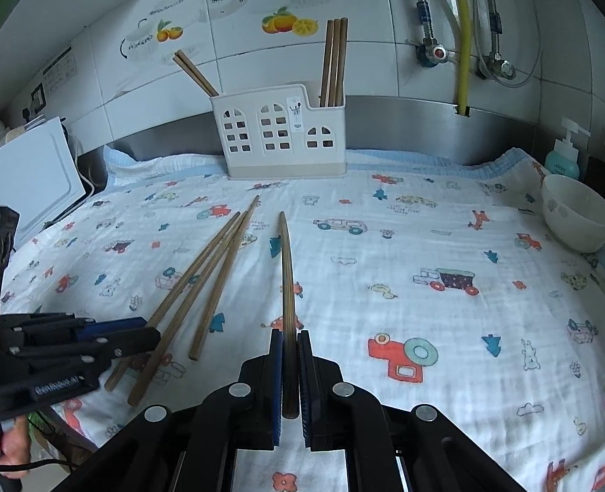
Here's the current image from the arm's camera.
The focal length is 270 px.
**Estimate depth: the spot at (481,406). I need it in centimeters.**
It's about 11.2 centimeters away.

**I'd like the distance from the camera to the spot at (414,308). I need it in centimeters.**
Its depth is about 18.1 centimeters.

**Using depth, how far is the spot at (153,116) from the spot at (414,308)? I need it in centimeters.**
They're about 61.8 centimeters apart.

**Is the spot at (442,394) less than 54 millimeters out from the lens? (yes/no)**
no

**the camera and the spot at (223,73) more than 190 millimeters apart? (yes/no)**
yes

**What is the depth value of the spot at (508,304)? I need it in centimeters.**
That's 17.0 centimeters.

